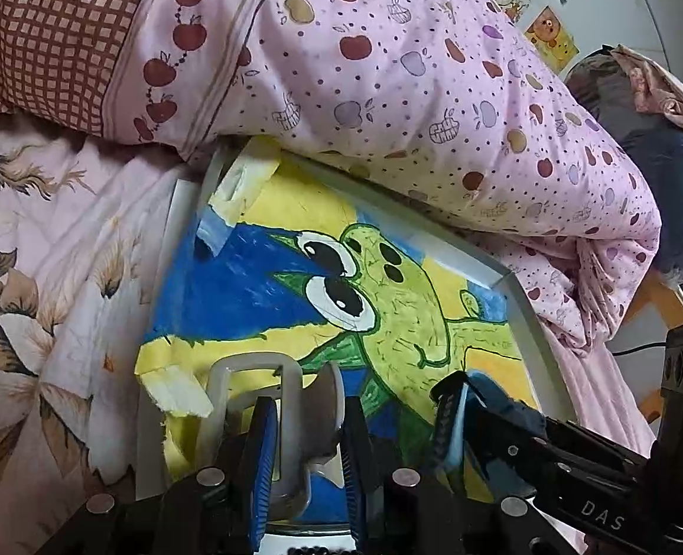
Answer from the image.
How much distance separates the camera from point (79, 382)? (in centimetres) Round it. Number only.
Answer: 11
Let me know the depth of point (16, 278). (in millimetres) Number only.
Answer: 122
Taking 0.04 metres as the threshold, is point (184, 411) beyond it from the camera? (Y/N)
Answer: Y
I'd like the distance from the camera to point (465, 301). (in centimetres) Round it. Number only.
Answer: 35
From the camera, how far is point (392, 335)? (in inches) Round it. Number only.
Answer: 10
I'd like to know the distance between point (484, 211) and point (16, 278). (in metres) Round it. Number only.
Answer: 0.34
